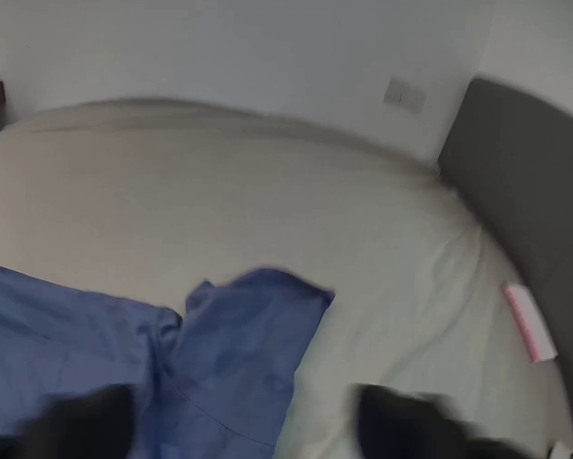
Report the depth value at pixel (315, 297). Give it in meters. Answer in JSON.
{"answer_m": 0.31}
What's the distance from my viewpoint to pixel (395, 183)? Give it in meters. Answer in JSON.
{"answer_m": 0.74}
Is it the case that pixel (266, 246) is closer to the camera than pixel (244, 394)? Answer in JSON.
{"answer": false}
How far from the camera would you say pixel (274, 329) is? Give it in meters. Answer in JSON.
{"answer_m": 0.26}
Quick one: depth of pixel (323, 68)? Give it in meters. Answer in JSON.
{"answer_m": 0.90}
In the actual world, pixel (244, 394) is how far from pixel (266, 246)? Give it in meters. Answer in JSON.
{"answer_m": 0.22}
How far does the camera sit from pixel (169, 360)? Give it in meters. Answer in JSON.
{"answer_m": 0.21}
